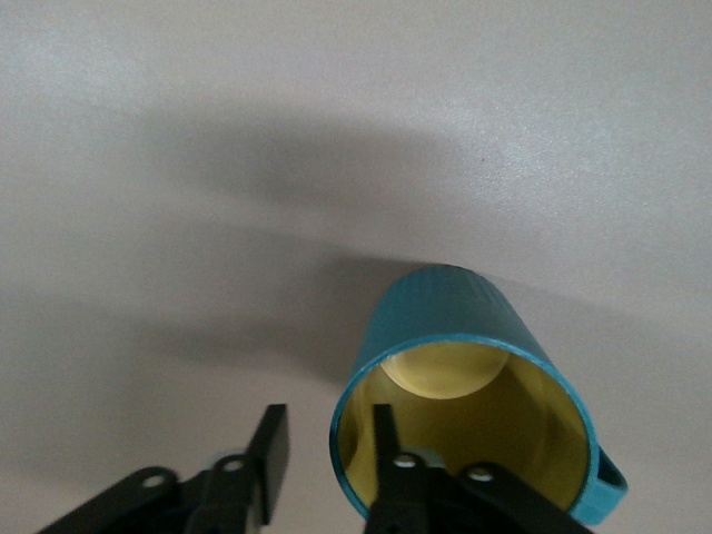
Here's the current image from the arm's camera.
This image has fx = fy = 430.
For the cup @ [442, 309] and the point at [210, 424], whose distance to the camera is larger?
point at [210, 424]
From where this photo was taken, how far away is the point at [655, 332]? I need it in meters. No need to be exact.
0.21
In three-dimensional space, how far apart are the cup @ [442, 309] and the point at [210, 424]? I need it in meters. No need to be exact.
0.18
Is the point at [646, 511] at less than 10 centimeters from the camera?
no
